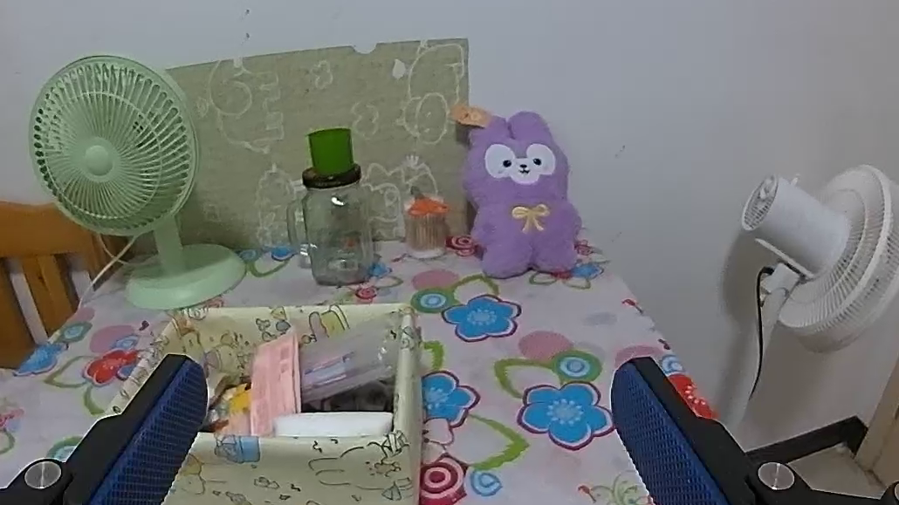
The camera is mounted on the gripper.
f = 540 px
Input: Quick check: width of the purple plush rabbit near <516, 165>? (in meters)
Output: about 0.119 meters
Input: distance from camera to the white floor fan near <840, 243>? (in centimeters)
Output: about 57.2 centimeters
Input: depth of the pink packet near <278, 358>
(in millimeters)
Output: about 367 millimeters
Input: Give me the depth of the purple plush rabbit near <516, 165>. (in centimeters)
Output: about 65.4 centimeters
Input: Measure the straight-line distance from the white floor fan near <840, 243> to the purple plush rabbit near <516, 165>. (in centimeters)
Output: about 48.8 centimeters
